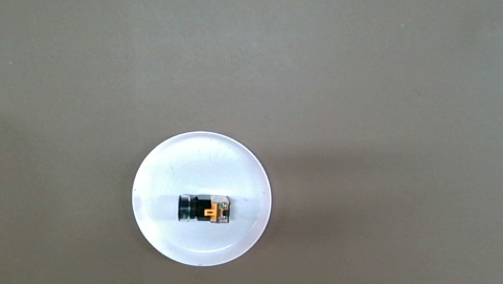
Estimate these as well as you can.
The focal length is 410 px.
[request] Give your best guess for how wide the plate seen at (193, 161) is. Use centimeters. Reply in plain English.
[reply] The width of the plate seen at (193, 161) is 18.4 cm.
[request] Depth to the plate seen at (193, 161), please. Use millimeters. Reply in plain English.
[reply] The estimated depth of the plate seen at (193, 161) from the camera is 546 mm.
